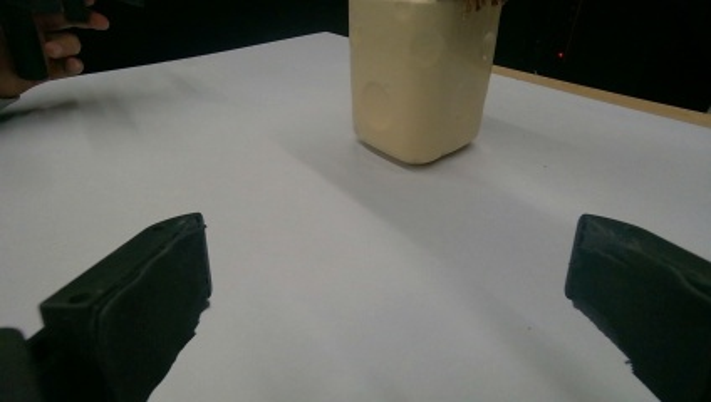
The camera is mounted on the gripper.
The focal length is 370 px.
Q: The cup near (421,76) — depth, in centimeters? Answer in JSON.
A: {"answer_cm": 22.3}
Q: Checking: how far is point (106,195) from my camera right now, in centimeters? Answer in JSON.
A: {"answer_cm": 25.5}
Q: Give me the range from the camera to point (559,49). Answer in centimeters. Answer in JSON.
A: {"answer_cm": 179.3}
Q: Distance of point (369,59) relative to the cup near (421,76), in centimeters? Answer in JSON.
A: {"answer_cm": 4.3}
